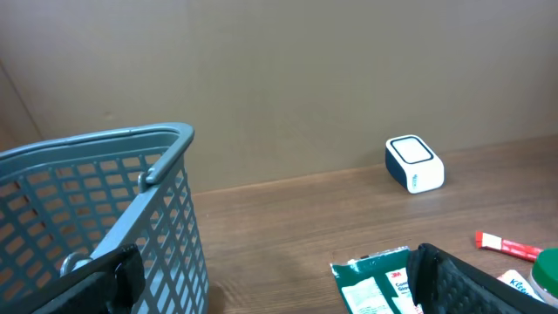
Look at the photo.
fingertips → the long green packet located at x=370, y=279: 39 centimetres
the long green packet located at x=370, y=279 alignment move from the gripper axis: right by 14 centimetres; down by 28 centimetres
